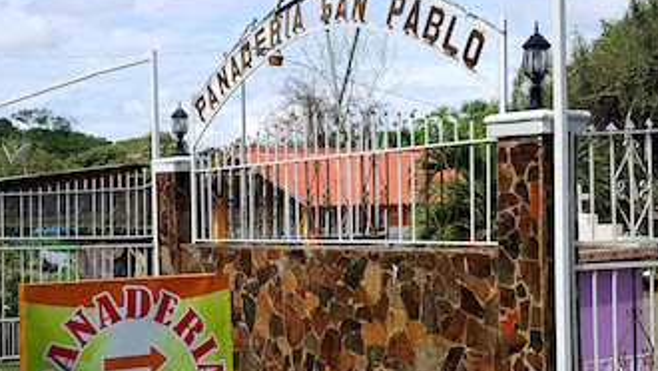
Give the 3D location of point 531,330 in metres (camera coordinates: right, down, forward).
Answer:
(1.19, 0.86, 6.51)

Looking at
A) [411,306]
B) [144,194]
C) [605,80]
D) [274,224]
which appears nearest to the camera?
[411,306]

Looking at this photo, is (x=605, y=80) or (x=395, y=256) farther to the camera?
(x=605, y=80)

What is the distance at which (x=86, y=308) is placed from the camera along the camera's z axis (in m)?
6.52

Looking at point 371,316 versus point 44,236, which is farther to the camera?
point 44,236

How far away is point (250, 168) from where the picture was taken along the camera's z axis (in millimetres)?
9228

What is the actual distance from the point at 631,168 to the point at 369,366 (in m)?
2.55

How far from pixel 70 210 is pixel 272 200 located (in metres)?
6.11

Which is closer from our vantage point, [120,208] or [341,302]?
[341,302]

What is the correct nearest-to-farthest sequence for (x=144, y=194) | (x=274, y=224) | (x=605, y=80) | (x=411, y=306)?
(x=411, y=306)
(x=274, y=224)
(x=144, y=194)
(x=605, y=80)

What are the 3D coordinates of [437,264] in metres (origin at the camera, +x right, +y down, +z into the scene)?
(0.71, 0.53, 7.25)

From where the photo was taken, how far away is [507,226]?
6.70m

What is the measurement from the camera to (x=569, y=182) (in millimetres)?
6396

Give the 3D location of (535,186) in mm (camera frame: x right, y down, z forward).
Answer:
(1202, 9, 6501)

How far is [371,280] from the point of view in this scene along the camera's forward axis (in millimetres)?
7857

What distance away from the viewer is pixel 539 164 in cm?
648

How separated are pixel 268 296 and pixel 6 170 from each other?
3673cm

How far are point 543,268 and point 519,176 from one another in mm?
582

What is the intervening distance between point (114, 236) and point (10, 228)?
8.96 ft

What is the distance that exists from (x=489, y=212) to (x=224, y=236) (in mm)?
3651

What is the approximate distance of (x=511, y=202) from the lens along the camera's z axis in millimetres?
6678

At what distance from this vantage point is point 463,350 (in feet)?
23.1

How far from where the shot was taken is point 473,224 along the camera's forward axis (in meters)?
7.07
